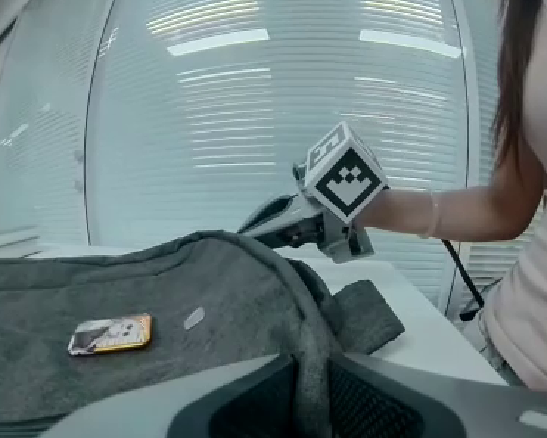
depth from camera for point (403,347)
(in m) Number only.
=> 0.163
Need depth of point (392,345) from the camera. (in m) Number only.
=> 0.167
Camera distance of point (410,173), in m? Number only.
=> 0.465
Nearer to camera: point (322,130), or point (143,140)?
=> point (322,130)
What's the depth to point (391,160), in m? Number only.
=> 0.473
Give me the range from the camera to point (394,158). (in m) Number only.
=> 0.471
